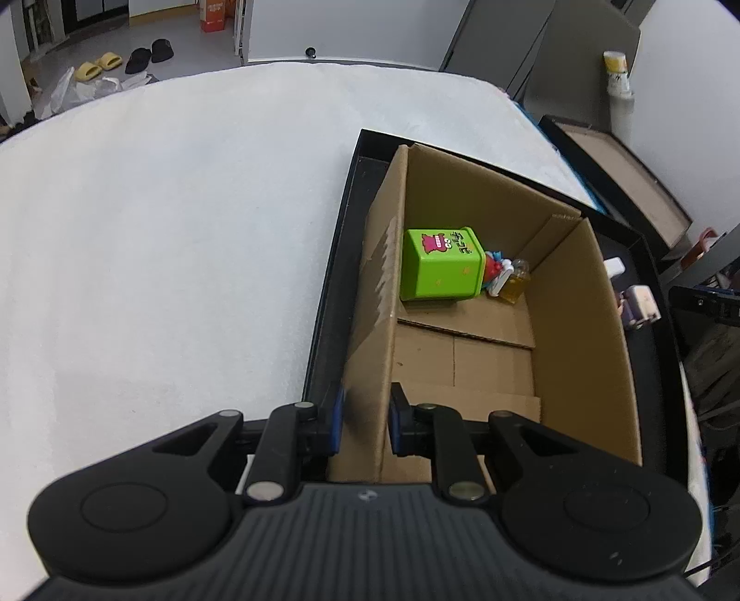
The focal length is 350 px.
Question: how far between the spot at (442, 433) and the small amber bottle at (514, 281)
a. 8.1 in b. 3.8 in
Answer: a

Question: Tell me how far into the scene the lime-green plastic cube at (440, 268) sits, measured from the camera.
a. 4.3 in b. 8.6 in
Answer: b

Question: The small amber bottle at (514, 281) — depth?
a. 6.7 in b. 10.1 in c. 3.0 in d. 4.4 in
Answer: b

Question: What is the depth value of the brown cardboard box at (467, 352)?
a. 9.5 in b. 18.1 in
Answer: a

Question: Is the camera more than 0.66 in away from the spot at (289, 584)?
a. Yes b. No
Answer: a

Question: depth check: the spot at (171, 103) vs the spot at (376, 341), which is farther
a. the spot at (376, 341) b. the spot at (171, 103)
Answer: b

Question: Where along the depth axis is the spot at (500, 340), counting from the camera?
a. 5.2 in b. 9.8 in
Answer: b

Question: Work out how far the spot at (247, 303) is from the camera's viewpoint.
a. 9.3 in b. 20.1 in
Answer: a

